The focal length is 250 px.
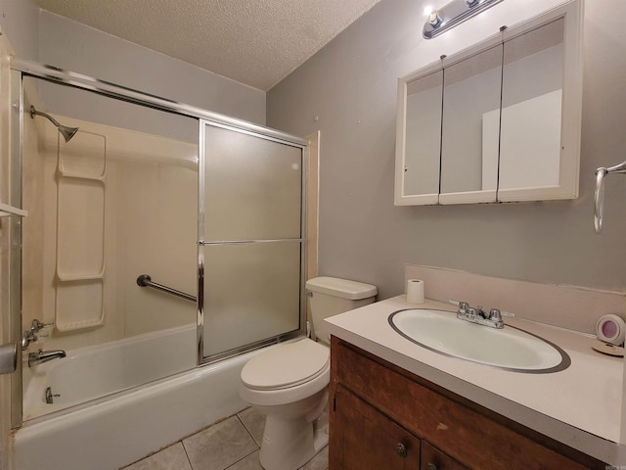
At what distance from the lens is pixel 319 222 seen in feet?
6.15

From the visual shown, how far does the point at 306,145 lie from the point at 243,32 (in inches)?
32.3

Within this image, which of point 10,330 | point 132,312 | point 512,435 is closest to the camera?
point 512,435

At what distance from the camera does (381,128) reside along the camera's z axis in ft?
4.67

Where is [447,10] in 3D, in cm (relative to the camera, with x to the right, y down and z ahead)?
(58, -96, 108)

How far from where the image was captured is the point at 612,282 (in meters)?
0.78

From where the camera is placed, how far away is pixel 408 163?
49.6 inches

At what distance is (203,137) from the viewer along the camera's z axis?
1553 millimetres

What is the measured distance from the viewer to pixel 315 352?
1364 millimetres

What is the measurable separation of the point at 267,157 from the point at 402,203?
1065 mm

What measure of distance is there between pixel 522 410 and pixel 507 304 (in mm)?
597

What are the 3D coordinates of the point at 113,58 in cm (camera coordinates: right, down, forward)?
(-138, -122, 174)

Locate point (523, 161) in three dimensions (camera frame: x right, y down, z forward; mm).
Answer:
(776, -272, 924)

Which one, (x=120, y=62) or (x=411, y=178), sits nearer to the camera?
(x=411, y=178)

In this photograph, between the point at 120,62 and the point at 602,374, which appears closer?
the point at 602,374

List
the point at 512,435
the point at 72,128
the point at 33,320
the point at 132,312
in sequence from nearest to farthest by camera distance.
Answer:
the point at 512,435
the point at 33,320
the point at 72,128
the point at 132,312

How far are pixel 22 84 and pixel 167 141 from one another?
2.99 feet

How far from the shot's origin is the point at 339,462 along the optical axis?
896 millimetres

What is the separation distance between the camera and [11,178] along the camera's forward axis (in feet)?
3.36

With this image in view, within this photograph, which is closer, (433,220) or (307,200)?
(433,220)

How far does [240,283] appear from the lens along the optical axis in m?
1.77

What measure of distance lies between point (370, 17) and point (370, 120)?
0.61 meters

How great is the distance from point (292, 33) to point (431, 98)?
3.64ft
